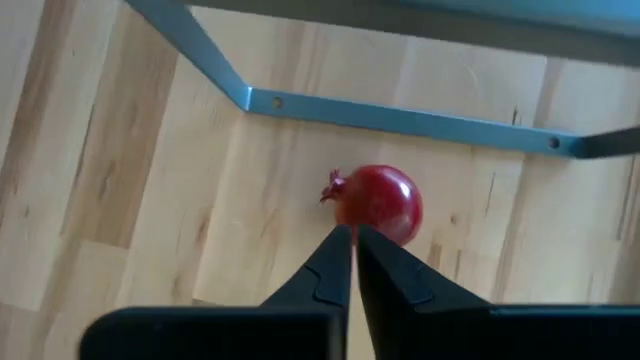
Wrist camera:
How much distance separates the camera from the red pomegranate-like fruit located at <380, 203>? No need to be exact. Spell it out.
sixteen centimetres
I'd like the distance from the camera to the spot at <173, 273>. No need to be exact. Spell it out.
twenty centimetres
Checking: how far is the spot at <571, 218> from my camera right now? No need to be exact. Spell it out.
twenty centimetres
Which is closer to where the photo was taken from, the spot at <204, 66> or the spot at <194, 98>?
the spot at <204, 66>
What's the distance to the spot at <118, 127> from the camera position? No need to be exact. Spell it out.
twenty centimetres
Distance from the spot at <571, 218> to the red pomegranate-like fruit located at <380, 203>? No need to be exact. Spell it out.
thirteen centimetres
What's the range from the camera to the spot at <145, 137>? No need to be exact. Spell it out.
twenty centimetres
